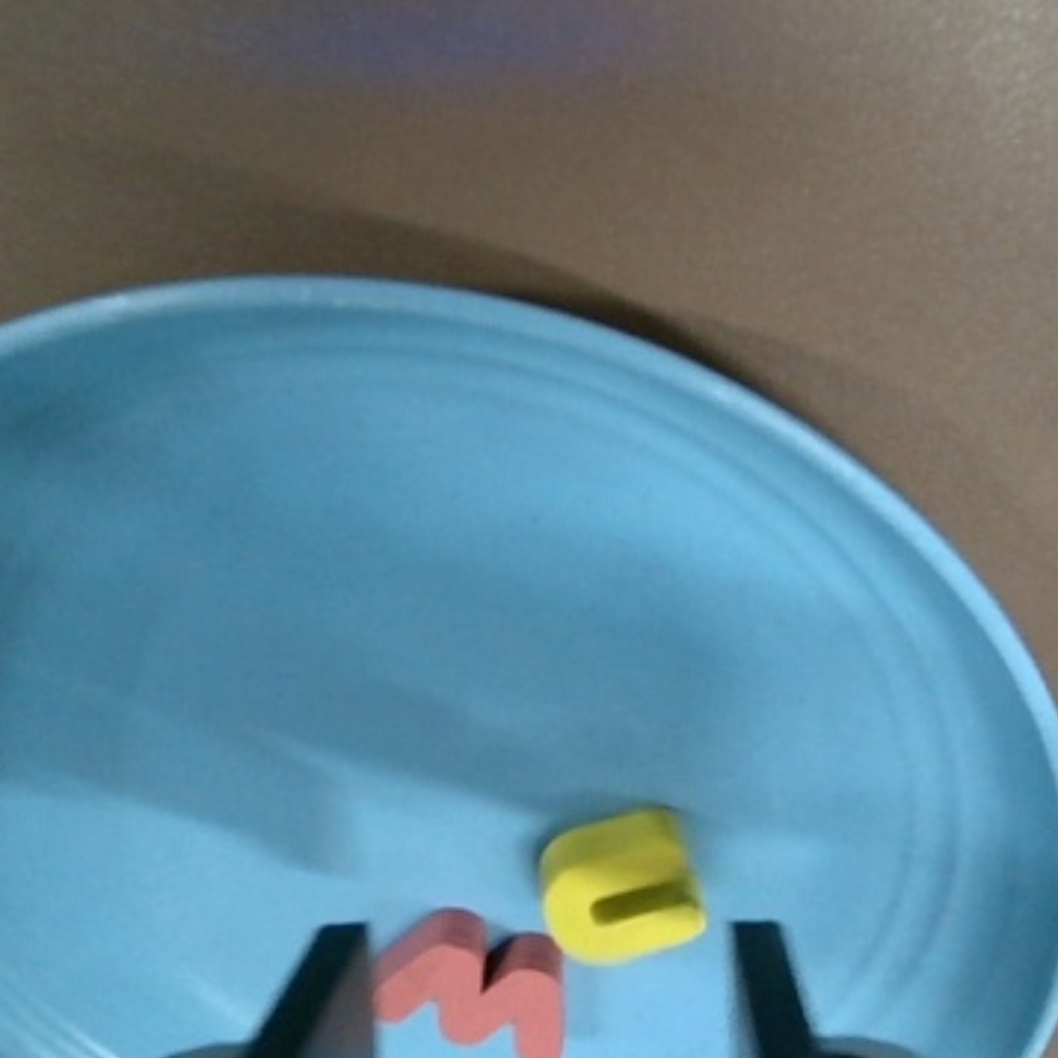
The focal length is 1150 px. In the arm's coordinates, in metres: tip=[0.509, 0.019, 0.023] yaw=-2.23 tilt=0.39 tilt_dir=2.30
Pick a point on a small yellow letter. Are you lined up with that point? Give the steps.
Small yellow letter: pixel (620, 887)
Going straight down, the gripper lands at: (557, 927)
Offset right in the picture ≈ 0.009 m
Offset up in the picture ≈ 0.006 m
Picture right, in the arm's axes = (cos(yaw), sin(yaw)) = (cos(-2.23), sin(-2.23)) = (-0.612, -0.790)
Picture up, in the arm's axes = (-sin(yaw), cos(yaw)) = (0.790, -0.612)
Move = offset right × picture right + offset up × picture up = 0.009 × (-0.612, -0.790) + 0.006 × (0.790, -0.612) = (-0.001, -0.011) m
New position = tip + move = (0.509, 0.019) + (-0.001, -0.011) = (0.508, 0.008) m
Length of the move = √((-0.001)² + (-0.011)²) = 0.011 m
Lined up (within 0.02 m)? 0.011 < 0.02, so yes
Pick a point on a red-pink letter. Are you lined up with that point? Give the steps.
Red-pink letter: pixel (475, 982)
Going straight down, the gripper lands at: (557, 927)
Offset right in the picture ≈ -0.015 m
Offset up in the picture ≈ -0.022 m
Picture right, in the arm's axes = (cos(yaw), sin(yaw)) = (cos(-2.23), sin(-2.23)) = (-0.612, -0.790)
Picture up, in the arm's axes = (-sin(yaw), cos(yaw)) = (0.790, -0.612)
Move = offset right × picture right + offset up × picture up = -0.015 × (-0.612, -0.790) + (-0.022) × (0.790, -0.612) = (-0.008, 0.025) m
New position = tip + move = (0.509, 0.019) + (-0.008, 0.025) = (0.501, 0.044) m
Length of the move = √((-0.008)² + 0.025²) = 0.026 m
Lined up (within 0.02 m)? 0.026 ≥ 0.02, so no
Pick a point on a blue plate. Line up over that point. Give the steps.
Blue plate: pixel (120, 609)
Going straight down, the gripper lands at: (557, 927)
Offset right in the picture ≈ -0.062 m
Offset up in the picture ≈ 0.048 m
Picture right, in the arm's axes = (cos(yaw), sin(yaw)) = (cos(-2.23), sin(-2.23)) = (-0.612, -0.790)
Picture up, in the arm's axes = (-sin(yaw), cos(yaw)) = (0.790, -0.612)
Move = offset right × picture right + offset up × picture up = -0.062 × (-0.612, -0.790) + 0.048 × (0.790, -0.612) = (0.076, 0.020) m
New position = tip + move = (0.509, 0.019) + (0.076, 0.020) = (0.585, 0.039) m
Length of the move = √(0.076² + 0.020²) = 0.079 m
Lined up before the move (within 0.02 m)? 0.079 ≥ 0.02, so no
